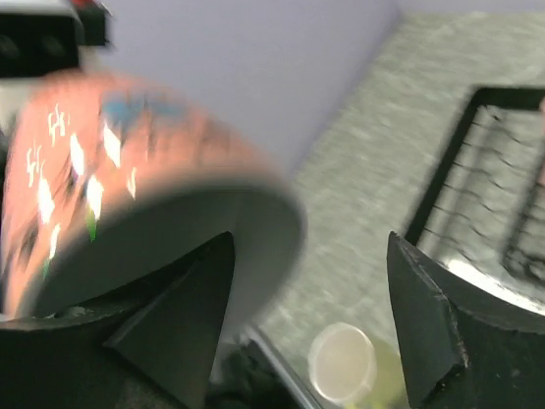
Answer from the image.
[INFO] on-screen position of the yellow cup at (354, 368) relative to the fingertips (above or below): below
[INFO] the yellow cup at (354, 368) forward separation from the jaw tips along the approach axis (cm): 5.0
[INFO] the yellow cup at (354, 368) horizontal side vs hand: right
